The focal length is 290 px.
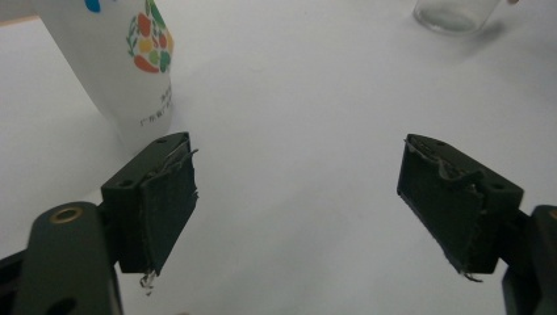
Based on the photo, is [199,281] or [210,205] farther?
[210,205]

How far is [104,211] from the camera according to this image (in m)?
0.072

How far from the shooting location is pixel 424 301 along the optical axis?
0.510 feet

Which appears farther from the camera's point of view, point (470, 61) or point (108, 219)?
point (470, 61)

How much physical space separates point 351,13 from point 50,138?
1.083ft

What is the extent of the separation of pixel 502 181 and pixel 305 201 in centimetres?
12.6

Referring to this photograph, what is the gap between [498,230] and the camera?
0.072 meters

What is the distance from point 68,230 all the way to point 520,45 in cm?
43.3

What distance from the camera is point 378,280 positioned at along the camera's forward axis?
0.161 metres

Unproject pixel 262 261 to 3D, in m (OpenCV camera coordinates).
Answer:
(-0.009, 0.060, 0.164)

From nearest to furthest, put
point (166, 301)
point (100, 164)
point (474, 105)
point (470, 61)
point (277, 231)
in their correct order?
point (166, 301) → point (277, 231) → point (100, 164) → point (474, 105) → point (470, 61)

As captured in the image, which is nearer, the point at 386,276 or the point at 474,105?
the point at 386,276

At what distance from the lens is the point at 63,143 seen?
0.681 feet

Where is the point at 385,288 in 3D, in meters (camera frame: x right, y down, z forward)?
(0.060, 0.073, 0.159)

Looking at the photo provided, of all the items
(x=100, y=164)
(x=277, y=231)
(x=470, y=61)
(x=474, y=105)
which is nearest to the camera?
(x=277, y=231)

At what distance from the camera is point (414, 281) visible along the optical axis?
0.161 metres

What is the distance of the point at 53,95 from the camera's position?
237mm

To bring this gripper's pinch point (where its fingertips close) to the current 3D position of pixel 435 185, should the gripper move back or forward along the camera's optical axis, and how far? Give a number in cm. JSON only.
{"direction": "back", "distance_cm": 2.3}

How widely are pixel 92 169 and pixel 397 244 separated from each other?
0.681ft

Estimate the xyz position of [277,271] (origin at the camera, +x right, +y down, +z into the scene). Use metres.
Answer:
(0.000, 0.064, 0.161)

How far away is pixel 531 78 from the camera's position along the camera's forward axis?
28.2cm

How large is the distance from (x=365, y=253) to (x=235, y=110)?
0.146 meters

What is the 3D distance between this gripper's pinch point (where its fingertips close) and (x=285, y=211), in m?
0.086

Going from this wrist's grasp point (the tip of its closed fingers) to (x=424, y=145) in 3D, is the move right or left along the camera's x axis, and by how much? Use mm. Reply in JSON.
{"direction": "right", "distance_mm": 42}

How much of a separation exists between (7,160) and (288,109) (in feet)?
0.675

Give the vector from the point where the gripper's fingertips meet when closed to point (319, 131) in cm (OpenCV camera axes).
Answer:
(2.8, -1.6, 11.8)

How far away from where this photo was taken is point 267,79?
0.860 ft
